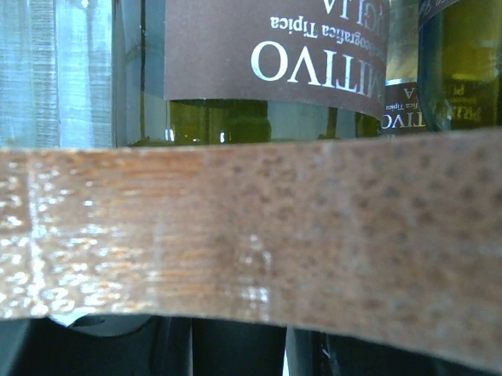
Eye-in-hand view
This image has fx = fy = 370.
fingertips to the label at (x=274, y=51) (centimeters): 8.7
